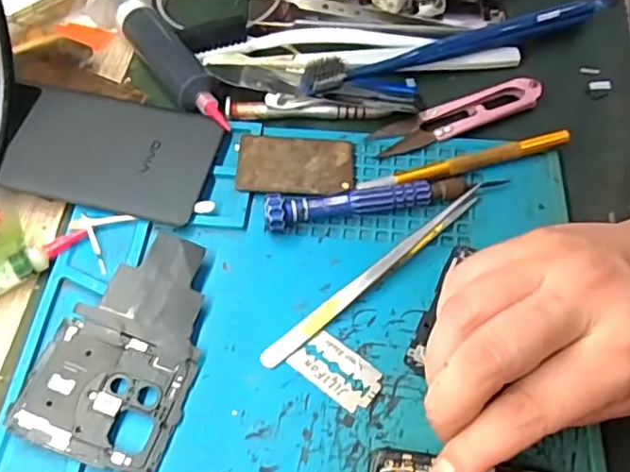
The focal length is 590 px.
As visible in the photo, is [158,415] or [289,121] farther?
[289,121]

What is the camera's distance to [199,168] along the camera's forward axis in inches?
12.33

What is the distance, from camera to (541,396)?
0.204 metres

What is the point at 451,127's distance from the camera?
0.327 meters

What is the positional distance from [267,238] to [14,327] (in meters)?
0.127

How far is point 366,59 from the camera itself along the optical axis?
356 mm

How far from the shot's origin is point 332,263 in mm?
289

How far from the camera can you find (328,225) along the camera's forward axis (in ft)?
0.982

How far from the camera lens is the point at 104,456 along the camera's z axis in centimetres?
23.3

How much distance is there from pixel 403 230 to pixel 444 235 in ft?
0.065

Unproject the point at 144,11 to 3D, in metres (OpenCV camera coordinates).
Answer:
(-0.103, -0.136, 0.361)

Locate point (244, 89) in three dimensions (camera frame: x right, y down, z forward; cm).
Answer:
(-3.9, -8.1, 33.0)

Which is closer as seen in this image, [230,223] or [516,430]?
[516,430]

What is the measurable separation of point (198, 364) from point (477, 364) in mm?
121

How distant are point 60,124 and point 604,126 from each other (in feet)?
0.981

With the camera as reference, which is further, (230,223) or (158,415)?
(230,223)

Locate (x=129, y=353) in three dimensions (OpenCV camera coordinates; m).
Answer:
(-0.082, 0.052, 0.256)

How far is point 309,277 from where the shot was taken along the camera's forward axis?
0.932 ft

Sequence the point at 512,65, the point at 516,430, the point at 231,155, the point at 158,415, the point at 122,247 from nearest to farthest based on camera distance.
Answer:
the point at 516,430 < the point at 158,415 < the point at 122,247 < the point at 231,155 < the point at 512,65

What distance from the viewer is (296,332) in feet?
0.868

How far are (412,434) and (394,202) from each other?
0.112 meters

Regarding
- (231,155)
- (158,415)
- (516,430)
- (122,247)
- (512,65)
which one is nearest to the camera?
(516,430)

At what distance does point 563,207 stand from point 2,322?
28.0 centimetres
